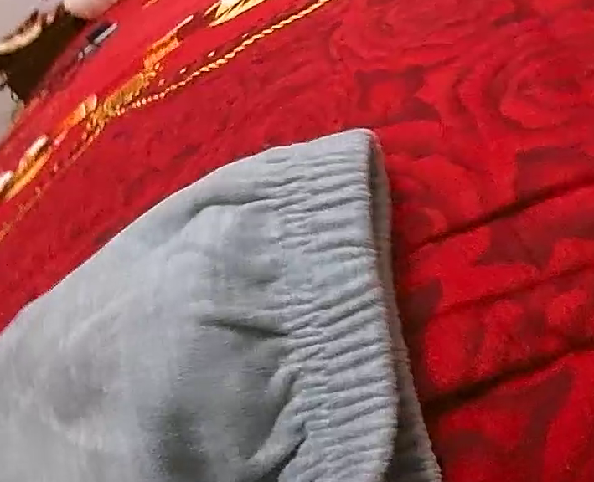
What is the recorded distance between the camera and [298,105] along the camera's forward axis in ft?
0.69

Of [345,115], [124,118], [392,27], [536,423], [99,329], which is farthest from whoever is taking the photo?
[124,118]

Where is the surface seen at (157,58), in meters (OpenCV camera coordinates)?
(-0.124, -0.160, 0.415)

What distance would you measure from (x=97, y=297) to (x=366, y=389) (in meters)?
0.09

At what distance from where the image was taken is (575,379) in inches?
3.65

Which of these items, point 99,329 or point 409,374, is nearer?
point 409,374

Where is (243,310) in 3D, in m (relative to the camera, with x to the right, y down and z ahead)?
(-0.012, 0.015, 0.116)

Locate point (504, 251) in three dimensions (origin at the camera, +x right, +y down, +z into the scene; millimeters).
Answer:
(49, 1, 117)

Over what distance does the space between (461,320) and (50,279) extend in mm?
218

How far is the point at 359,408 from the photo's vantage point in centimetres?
9.8

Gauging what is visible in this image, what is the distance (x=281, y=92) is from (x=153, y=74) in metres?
0.20

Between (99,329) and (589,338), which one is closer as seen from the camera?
(589,338)

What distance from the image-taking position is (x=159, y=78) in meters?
0.36

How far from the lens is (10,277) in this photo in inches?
11.85

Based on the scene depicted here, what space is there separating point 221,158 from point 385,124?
0.247 ft

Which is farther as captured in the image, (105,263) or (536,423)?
(105,263)

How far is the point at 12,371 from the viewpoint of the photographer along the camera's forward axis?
0.573ft

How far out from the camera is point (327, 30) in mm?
253

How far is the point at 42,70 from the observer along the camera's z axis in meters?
1.81

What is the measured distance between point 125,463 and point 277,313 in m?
0.06

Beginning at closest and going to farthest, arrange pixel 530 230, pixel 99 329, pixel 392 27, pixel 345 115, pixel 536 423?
pixel 536 423 < pixel 530 230 < pixel 99 329 < pixel 345 115 < pixel 392 27

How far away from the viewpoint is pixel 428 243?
13.0cm

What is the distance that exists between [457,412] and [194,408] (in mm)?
59
